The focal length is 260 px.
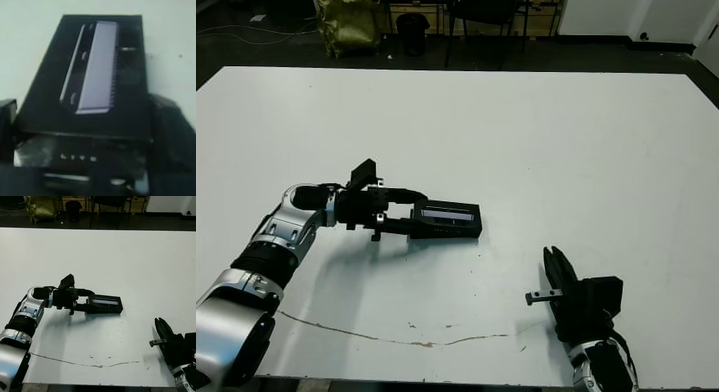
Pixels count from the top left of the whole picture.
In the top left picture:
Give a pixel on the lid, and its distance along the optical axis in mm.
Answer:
[103,73], 126 mm

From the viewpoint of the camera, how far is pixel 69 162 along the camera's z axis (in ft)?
0.334

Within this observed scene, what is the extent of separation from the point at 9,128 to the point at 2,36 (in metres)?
0.134

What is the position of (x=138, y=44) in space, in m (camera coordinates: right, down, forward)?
(0.022, -0.029, 0.145)

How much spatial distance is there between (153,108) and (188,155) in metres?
0.031

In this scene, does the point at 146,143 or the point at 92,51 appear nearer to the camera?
the point at 146,143

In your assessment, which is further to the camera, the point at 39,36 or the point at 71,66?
the point at 39,36

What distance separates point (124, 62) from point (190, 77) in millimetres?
72

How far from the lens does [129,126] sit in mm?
99

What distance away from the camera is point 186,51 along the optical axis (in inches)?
7.92

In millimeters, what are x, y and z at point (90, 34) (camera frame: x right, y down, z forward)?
(-5, -37, 156)

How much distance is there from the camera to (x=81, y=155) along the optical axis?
0.328ft

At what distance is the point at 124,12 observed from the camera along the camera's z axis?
0.757ft

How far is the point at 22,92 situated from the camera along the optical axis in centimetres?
16.9

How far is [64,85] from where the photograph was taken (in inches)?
4.69

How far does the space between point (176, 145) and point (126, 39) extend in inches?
3.30

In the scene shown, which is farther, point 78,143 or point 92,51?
point 92,51

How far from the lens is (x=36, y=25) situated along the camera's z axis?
0.215 metres
